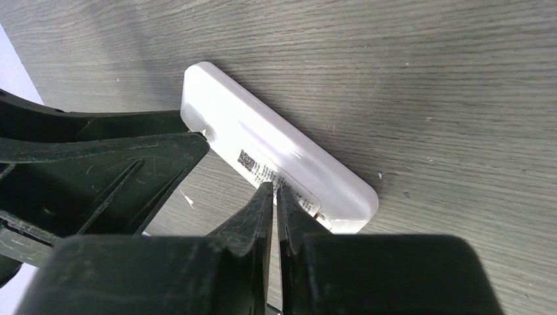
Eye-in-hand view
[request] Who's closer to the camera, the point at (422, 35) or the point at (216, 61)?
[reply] The point at (422, 35)
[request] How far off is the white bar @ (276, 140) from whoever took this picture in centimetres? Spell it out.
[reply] Fifteen centimetres
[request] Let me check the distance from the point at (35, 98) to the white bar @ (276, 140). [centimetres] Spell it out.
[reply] Forty-eight centimetres
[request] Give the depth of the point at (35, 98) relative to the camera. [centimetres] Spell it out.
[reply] Forty-three centimetres
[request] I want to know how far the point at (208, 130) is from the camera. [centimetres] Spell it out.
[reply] Seventeen centimetres
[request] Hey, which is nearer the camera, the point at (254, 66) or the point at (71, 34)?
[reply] The point at (254, 66)
